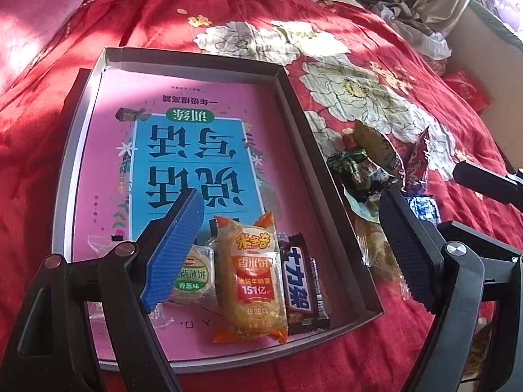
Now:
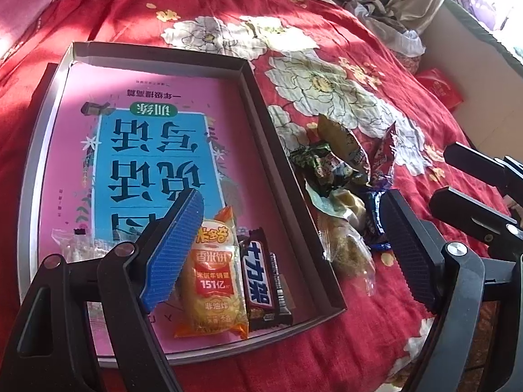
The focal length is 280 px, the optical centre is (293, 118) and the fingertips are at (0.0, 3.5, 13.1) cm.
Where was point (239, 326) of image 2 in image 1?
[278, 330]
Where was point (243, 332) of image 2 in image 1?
[281, 337]
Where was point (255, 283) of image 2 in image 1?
[295, 288]
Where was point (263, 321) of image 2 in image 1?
[302, 325]
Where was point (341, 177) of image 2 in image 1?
[378, 182]
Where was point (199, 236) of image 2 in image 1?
[241, 242]
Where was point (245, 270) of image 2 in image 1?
[285, 275]
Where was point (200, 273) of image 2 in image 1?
[242, 279]
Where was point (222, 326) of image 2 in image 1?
[263, 331]
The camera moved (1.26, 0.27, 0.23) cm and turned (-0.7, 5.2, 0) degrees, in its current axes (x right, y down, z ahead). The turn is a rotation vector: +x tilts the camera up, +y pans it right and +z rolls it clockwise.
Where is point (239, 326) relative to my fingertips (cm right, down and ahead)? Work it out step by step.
Match in image 1: (278, 330)
Lens distortion: too large to triangulate
Estimated depth ≈ 14.6 cm
Right of the camera ≈ -3.6 cm
Down from the camera ≈ 13.8 cm
From the fingertips = (right, down, depth) - fingertips = (-3.6, 13.8, 14.6) - (0.0, 3.5, 13.1) = (-3.6, 10.3, 1.5) cm
Between the fingers? no
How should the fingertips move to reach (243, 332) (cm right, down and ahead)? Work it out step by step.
Match in image 1: (281, 337)
Lens distortion: too large to triangulate
Estimated depth ≈ 14.5 cm
Right of the camera ≈ -3.4 cm
Down from the camera ≈ 14.4 cm
From the fingertips = (right, down, depth) - fingertips = (-3.4, 14.4, 14.5) - (0.0, 3.5, 13.1) = (-3.4, 10.9, 1.4) cm
Between the fingers? no
